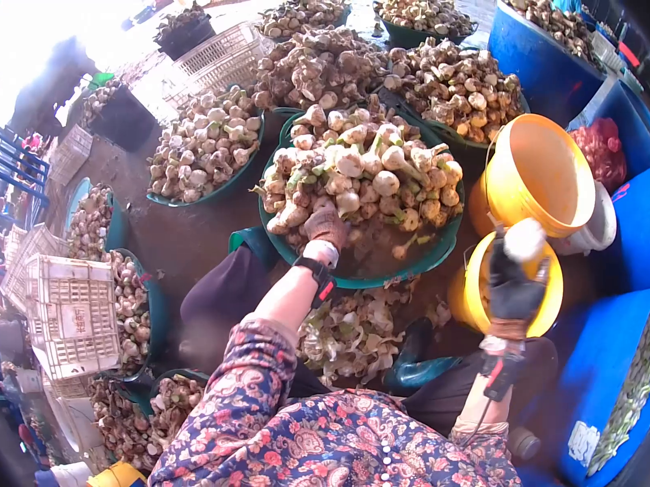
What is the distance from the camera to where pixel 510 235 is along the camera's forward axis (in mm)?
287

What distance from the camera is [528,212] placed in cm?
39.5

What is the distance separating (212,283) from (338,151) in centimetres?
38.9

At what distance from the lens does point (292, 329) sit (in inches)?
13.64

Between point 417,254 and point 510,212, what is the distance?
0.836 ft

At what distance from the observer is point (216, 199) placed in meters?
0.962

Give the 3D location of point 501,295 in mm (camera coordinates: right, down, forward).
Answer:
(249, 71, 284)

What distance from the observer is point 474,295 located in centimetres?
44.0

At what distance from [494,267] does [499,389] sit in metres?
0.177

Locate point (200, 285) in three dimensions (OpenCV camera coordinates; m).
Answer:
(-0.240, 0.080, 0.437)

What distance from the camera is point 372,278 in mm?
601

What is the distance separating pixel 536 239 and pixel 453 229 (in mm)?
312

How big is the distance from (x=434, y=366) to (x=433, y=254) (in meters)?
0.274

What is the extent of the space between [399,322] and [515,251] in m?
0.491

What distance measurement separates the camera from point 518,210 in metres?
0.415

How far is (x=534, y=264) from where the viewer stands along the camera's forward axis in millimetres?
268

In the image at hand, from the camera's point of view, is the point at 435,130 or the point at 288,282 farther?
the point at 435,130

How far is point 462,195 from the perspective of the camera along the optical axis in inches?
22.66

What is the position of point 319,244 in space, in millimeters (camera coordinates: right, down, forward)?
(-10, 2, 446)
